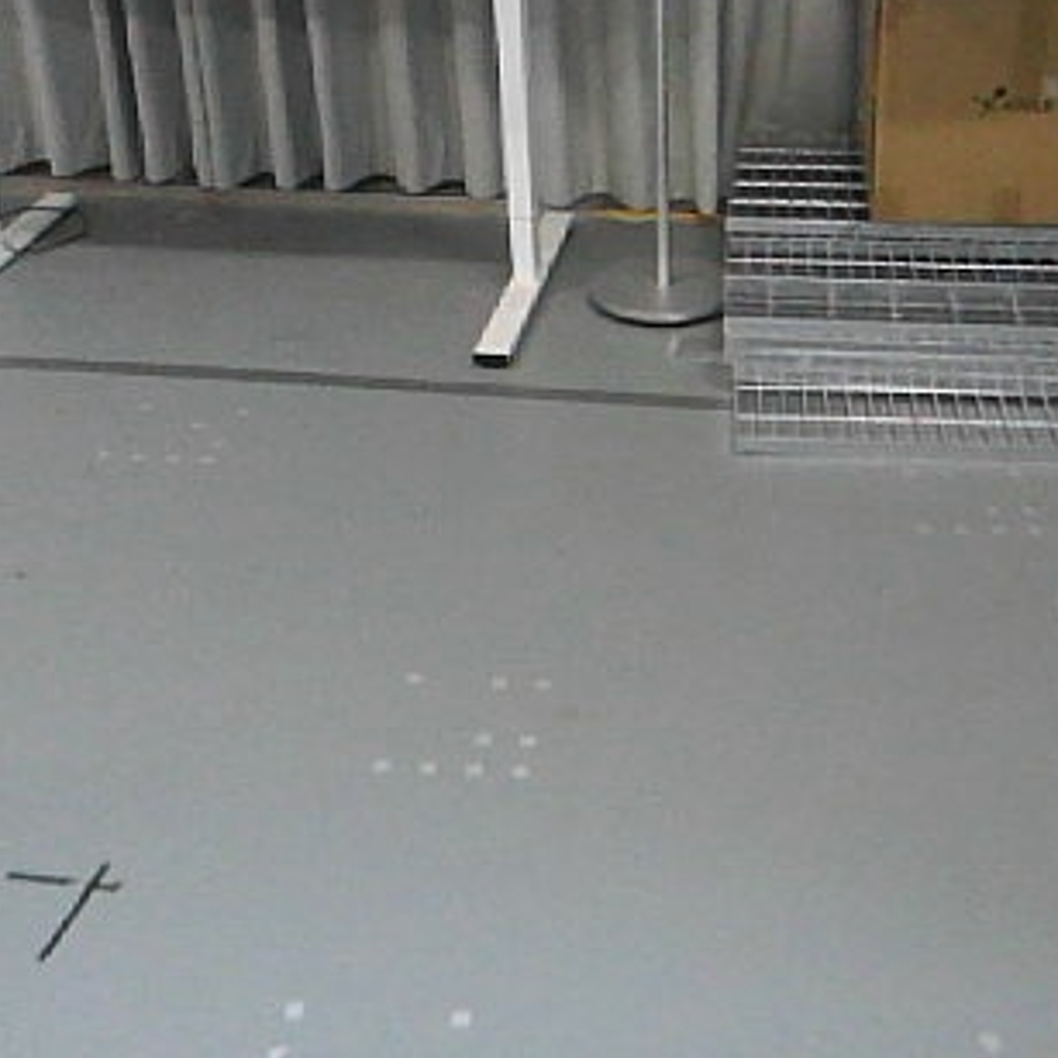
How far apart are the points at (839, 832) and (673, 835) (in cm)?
18.8
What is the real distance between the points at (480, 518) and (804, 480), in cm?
49.3
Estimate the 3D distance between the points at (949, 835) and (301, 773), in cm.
77.0
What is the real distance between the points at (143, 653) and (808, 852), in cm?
92.8
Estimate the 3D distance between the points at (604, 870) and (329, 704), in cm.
48.8
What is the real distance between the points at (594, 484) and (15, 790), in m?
0.913
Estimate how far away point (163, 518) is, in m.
2.471
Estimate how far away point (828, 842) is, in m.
1.885
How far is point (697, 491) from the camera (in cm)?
250.2
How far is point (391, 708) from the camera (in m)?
2.146
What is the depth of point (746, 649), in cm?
221.7
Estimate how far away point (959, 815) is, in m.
1.923
